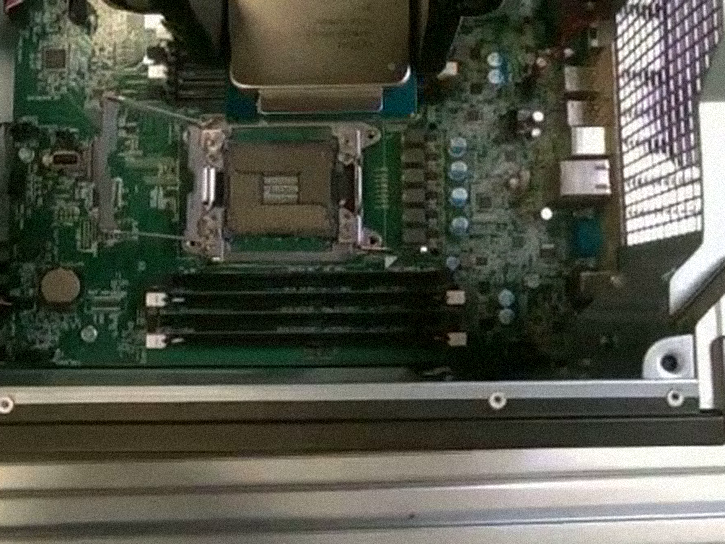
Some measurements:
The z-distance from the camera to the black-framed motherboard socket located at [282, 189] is 33.5 centimeters.
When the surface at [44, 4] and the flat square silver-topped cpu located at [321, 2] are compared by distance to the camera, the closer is the flat square silver-topped cpu located at [321, 2].
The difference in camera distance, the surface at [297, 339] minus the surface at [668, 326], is 13.6 centimeters.
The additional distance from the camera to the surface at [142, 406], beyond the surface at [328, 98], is 4.4 centimeters.
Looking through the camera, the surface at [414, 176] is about 33.1 centimeters away.
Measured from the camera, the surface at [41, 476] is 35.4 centimeters away.
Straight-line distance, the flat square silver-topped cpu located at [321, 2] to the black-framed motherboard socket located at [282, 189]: 20.5 centimeters.
